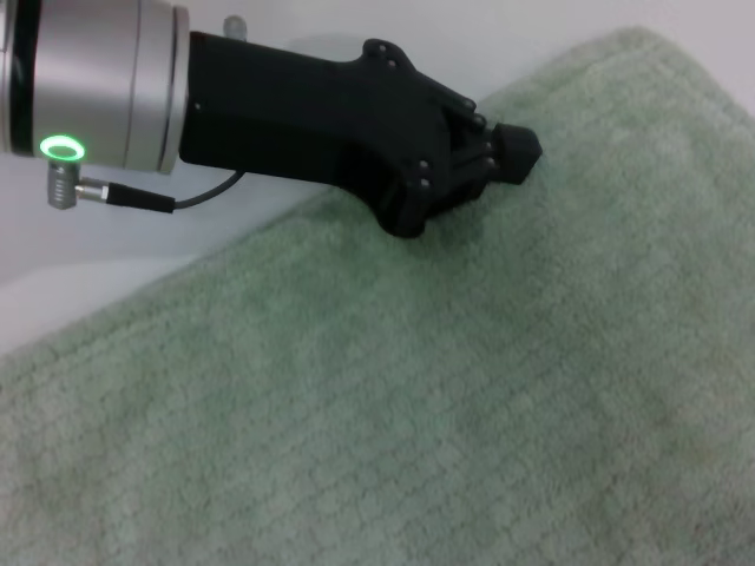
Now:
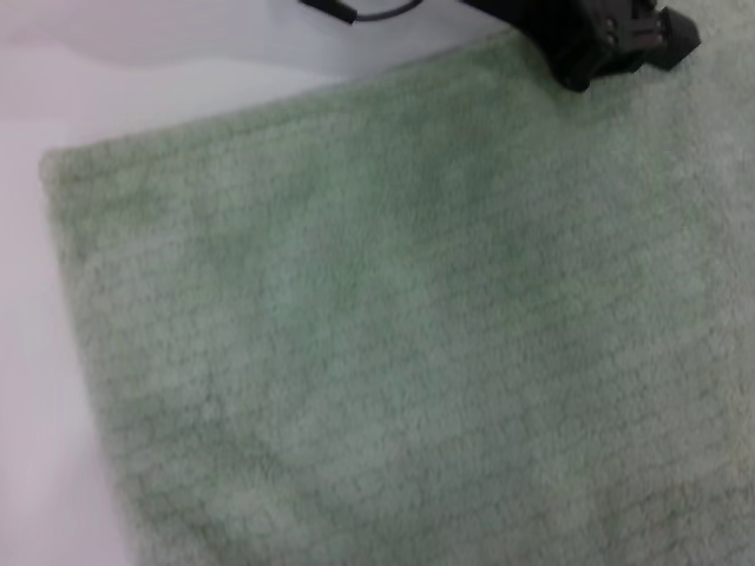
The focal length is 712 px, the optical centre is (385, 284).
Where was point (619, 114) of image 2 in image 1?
[475, 247]
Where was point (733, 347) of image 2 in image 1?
[640, 493]
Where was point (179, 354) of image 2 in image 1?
out of view
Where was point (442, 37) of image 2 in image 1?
[281, 198]
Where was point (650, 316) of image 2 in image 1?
[541, 474]
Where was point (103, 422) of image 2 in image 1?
out of view
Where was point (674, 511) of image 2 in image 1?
out of view
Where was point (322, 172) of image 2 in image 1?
[160, 378]
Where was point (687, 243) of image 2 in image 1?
[569, 378]
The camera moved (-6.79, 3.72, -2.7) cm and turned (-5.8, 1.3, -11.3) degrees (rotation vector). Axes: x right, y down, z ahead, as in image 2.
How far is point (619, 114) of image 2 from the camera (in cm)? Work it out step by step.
In image 1: (475, 247)
Lens distortion: small
Without the rotation = (475, 247) rotated by (5.8, -1.3, 11.3) degrees = (472, 192)
Parallax in x = 472 - 619 = -147 px
Pixels from centre = 472 - 385 = 87 px
Depth = (focal length * move right - pixels from centre * move ahead) / parallax = (712 * (-6.79) - 87 * (-2.7)) / (-147) = (-4834.48 - (-234.9)) / (-147) = -4599.58 / (-147) = 31.3 cm
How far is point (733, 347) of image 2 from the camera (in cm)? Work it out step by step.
In image 1: (640, 493)
Lens distortion: small
Without the rotation = (640, 493) rotated by (5.8, -1.3, 11.3) degrees = (578, 458)
Parallax in x = 578 - 733 = -155 px
Pixels from centre = 578 - 385 = 193 px
Depth = (focal length * move right - pixels from centre * move ahead) / parallax = (712 * (-6.79) - 193 * (-2.7)) / (-155) = (-4834.48 - (-521.1)) / (-155) = -4313.38 / (-155) = 27.8 cm
